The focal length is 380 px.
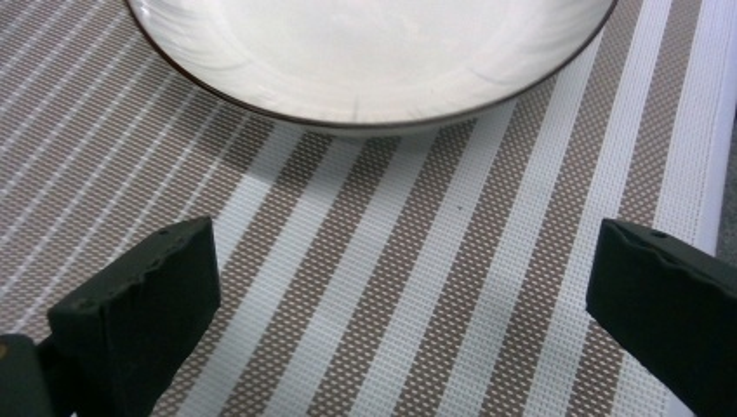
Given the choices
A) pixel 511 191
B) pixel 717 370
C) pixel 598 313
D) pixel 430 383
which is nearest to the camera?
pixel 717 370

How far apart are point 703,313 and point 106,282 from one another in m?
0.097

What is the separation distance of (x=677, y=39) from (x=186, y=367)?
0.221 metres

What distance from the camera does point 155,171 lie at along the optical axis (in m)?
0.136

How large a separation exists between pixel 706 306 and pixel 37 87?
216 millimetres

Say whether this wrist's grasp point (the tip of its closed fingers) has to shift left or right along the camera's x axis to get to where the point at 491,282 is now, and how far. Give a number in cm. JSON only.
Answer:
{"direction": "right", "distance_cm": 3.1}

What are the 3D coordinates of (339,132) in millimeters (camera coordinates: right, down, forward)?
(-8, -21, 109)

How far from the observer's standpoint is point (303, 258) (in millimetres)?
125

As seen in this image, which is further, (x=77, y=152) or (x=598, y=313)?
(x=77, y=152)

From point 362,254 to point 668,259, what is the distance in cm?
8.0

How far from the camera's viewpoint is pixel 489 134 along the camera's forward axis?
0.139m

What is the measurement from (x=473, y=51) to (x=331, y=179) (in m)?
0.073

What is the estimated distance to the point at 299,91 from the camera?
135 mm

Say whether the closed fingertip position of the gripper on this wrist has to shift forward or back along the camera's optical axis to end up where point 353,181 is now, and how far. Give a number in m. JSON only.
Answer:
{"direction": "forward", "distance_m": 0.021}

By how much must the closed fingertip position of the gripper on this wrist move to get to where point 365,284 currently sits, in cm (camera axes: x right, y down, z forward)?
(-0.9, 1.8, 0.9)

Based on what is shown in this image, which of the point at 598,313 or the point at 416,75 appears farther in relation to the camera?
the point at 416,75

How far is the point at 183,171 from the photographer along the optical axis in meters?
0.136

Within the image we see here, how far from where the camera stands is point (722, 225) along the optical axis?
13.0cm

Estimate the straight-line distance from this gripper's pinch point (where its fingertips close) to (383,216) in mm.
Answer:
18

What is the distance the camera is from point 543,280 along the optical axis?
12.1 cm

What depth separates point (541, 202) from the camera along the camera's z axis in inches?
5.12

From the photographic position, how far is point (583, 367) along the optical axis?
0.112 metres

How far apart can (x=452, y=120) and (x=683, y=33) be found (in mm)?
127

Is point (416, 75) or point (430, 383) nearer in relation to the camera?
point (430, 383)

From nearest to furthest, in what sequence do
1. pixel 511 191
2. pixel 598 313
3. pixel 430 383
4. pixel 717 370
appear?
1. pixel 717 370
2. pixel 598 313
3. pixel 430 383
4. pixel 511 191

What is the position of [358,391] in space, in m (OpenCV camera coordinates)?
(-0.002, 0.054, 0.111)

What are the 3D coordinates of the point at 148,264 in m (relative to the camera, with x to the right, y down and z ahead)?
(-0.037, 0.010, 0.064)
